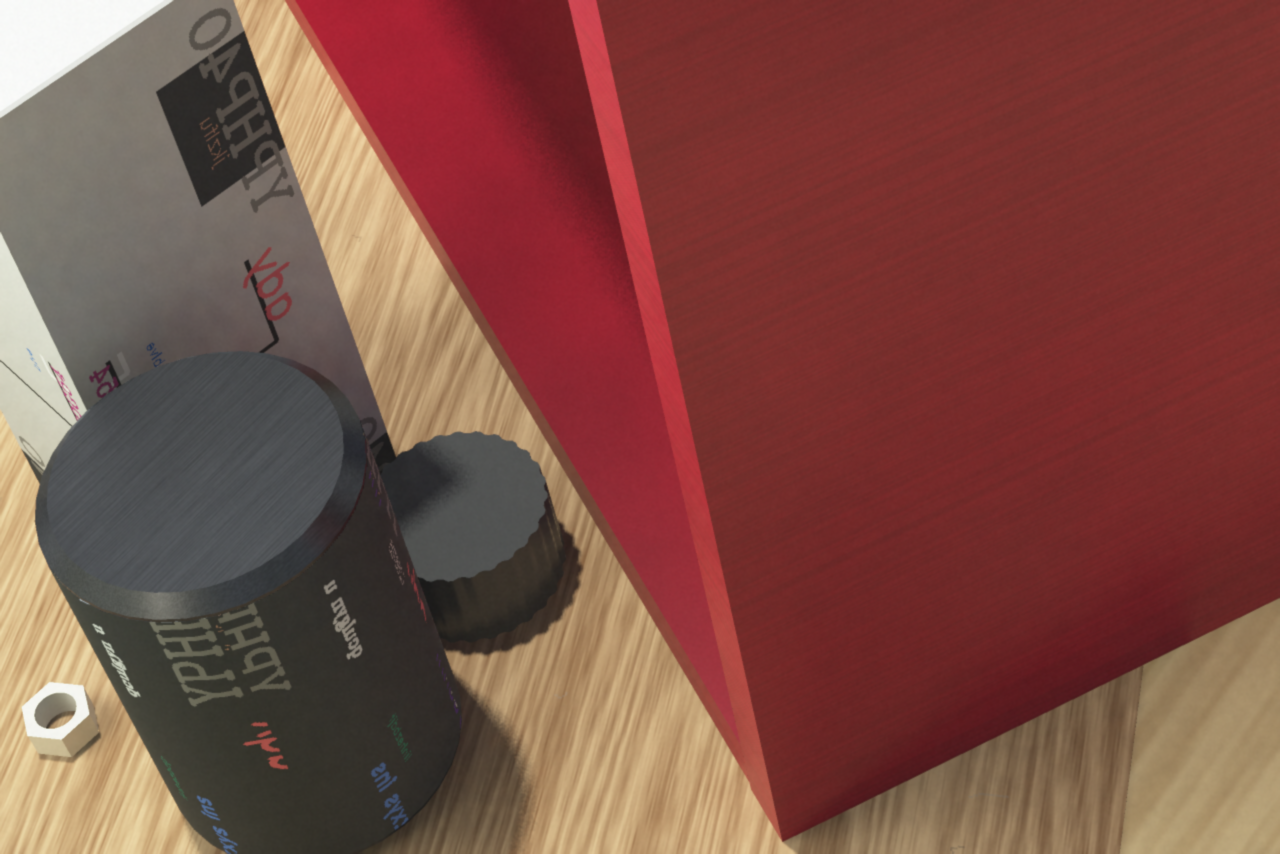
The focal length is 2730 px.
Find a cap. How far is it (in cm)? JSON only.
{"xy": [477, 532], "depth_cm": 67.6}
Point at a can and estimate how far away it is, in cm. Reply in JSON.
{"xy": [253, 603], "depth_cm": 57.1}
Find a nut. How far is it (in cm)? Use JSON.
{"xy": [53, 706], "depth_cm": 69.0}
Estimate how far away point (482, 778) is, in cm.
66.1
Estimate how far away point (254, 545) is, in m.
0.575
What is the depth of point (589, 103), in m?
0.781
